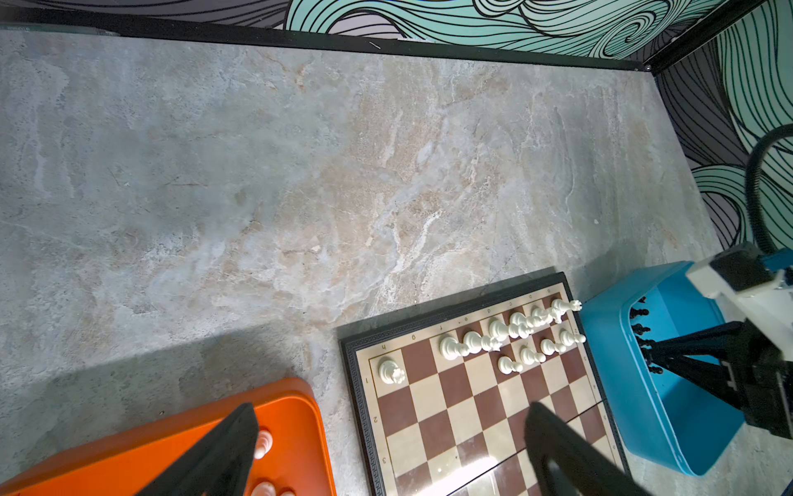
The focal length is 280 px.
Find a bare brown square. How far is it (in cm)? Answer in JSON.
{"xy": [397, 412], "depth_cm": 24.7}
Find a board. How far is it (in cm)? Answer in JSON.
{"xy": [439, 424], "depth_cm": 25.7}
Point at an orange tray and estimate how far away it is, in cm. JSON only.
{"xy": [114, 476], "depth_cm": 18.9}
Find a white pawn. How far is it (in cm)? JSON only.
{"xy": [508, 366], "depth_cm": 28.2}
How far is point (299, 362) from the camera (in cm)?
24.4
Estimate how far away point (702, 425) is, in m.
0.352
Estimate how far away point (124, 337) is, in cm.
20.9
